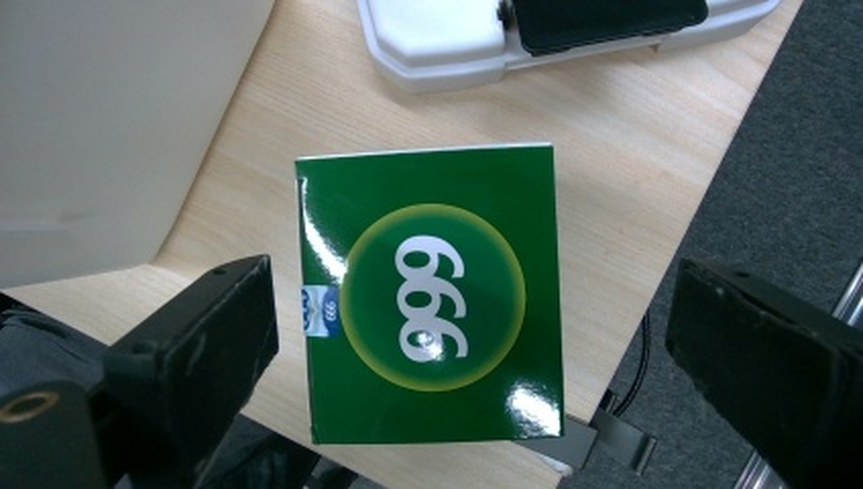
Width across the green box, please. Use a full sentence. -> The green box is approximately 7.3 cm in width.
